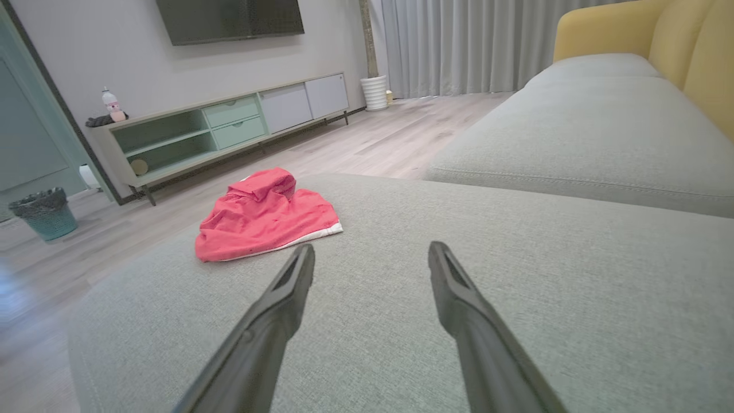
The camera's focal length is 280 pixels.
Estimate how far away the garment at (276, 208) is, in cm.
38.6
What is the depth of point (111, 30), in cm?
165.6
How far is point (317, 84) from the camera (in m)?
2.576
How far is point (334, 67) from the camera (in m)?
3.114
